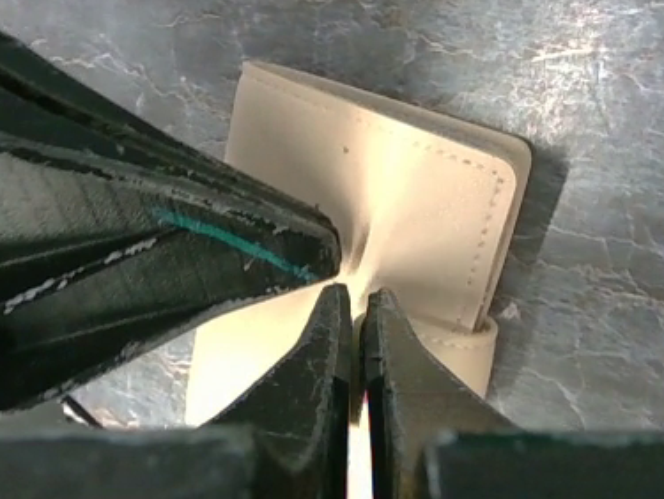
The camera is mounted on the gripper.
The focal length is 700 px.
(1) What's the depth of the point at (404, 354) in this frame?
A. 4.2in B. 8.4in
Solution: A
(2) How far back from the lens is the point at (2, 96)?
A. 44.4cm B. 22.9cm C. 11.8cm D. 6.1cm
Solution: C
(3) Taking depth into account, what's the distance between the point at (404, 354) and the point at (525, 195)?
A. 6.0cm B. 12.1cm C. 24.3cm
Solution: A
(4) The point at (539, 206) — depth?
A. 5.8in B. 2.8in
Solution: A
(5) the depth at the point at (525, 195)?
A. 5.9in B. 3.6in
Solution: A
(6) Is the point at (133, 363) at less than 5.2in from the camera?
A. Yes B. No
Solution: B
